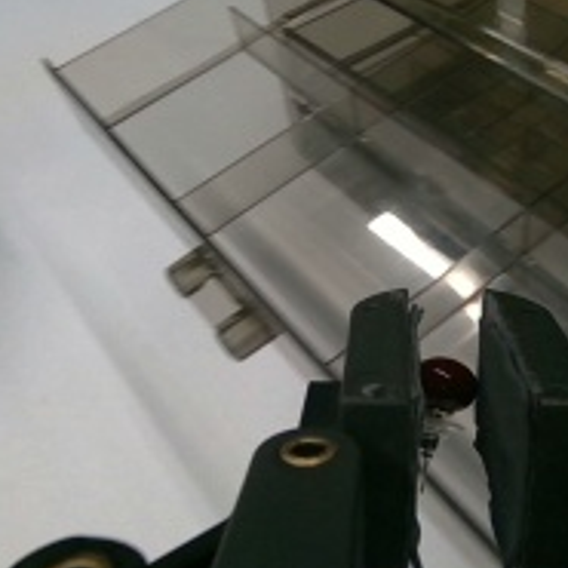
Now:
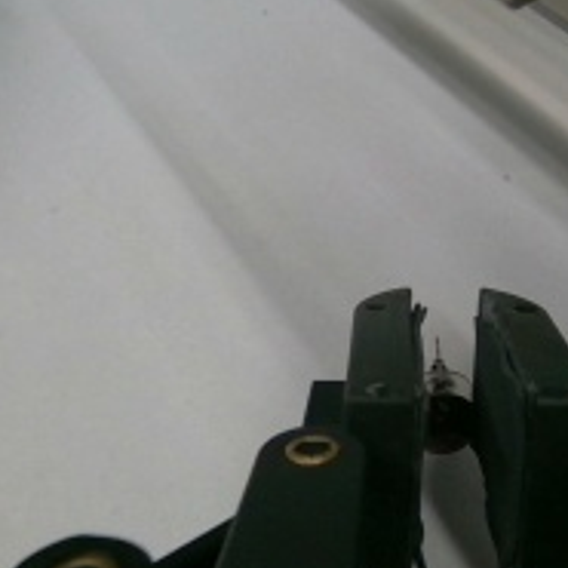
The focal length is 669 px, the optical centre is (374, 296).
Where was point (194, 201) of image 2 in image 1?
[134, 390]
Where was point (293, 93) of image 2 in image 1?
[199, 311]
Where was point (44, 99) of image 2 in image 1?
[38, 319]
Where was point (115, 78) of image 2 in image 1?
[84, 302]
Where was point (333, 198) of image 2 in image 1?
[220, 384]
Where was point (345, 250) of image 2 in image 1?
[225, 419]
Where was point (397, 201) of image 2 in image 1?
[259, 385]
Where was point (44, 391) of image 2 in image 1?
[41, 520]
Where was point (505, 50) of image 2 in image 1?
[334, 275]
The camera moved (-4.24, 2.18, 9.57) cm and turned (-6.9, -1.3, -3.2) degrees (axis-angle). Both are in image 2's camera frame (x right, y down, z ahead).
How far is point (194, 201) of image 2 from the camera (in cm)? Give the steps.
In image 1: (134, 390)
Lens distortion: small
Corrected for the turn = (134, 390) rotated by (6.9, 1.3, 3.2) degrees = (150, 296)
Disparity in y = 296 - 201 = 95 px
Pixels from centre = 296 - 296 = 0 px
Depth = (focal length * move down - pixels from centre * move ahead) / disparity = (669 * 2.18 - 0 * 9.57) / 95 = (1458.42 - 0) / 95 = 1458.42 / 95 = 15.4 cm
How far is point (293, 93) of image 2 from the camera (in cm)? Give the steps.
In image 1: (199, 311)
Lens distortion: small
Corrected for the turn = (199, 311) rotated by (6.9, 1.3, 3.2) degrees = (216, 221)
Disparity in y = 221 - 93 = 128 px
Pixels from centre = 221 - 296 = -75 px
Depth = (focal length * move down - pixels from centre * move ahead) / disparity = (669 * 2.18 - (-75) * 9.57) / 128 = (1458.42 - (-717.75)) / 128 = 2176.17 / 128 = 17.0 cm
